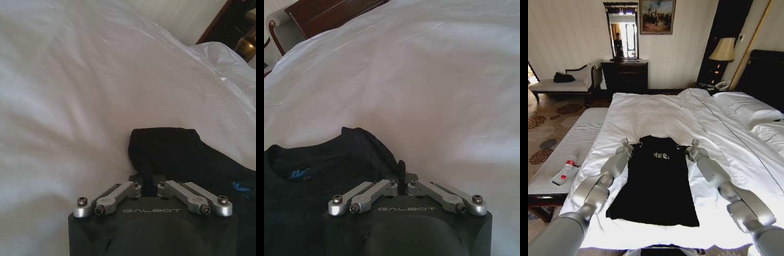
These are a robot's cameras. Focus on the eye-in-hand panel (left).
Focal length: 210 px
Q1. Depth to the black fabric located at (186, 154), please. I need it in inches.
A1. Around 10.2 inches

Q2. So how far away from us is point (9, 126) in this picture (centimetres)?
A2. Around 15.1 centimetres

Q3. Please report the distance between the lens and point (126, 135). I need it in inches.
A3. Around 9.1 inches

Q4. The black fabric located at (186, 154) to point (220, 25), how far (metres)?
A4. Around 3.329 metres

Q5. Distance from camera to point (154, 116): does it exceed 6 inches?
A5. Yes

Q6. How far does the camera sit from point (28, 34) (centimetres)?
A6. Around 26.6 centimetres

